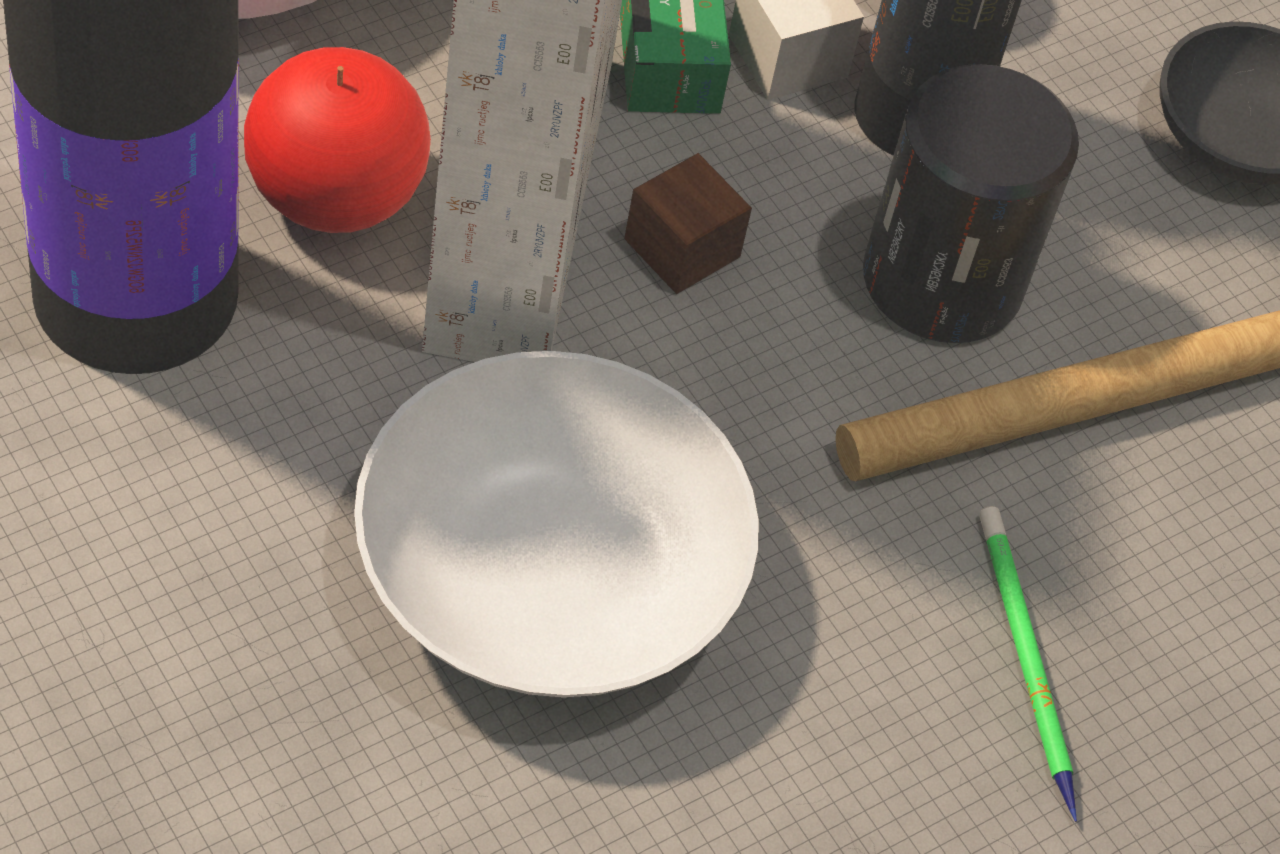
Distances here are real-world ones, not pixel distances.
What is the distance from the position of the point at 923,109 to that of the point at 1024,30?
8.00 inches

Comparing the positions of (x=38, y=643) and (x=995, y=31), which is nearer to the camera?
(x=38, y=643)

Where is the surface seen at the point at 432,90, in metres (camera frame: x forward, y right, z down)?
(1.329, -0.096, -0.155)

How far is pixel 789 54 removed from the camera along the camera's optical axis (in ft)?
4.35

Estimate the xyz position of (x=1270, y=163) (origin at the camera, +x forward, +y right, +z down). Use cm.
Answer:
(135.8, 29.7, -12.4)

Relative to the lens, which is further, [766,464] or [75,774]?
[766,464]

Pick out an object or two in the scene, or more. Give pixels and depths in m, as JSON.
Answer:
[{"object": "can", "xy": [969, 202], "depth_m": 1.197}, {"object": "block", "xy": [687, 223], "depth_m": 1.254}]

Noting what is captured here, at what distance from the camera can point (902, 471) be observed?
4.067ft

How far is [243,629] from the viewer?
3.803 ft

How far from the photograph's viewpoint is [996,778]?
1161mm

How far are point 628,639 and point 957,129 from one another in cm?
25.5

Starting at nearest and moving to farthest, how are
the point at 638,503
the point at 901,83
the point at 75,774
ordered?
the point at 75,774 → the point at 638,503 → the point at 901,83

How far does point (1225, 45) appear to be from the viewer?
1.38m

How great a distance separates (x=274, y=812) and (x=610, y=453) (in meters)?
0.21

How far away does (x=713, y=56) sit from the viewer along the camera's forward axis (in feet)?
4.30

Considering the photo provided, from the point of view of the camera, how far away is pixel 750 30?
1344 mm

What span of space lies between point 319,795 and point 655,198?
0.31 m

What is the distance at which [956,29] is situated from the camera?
1263mm
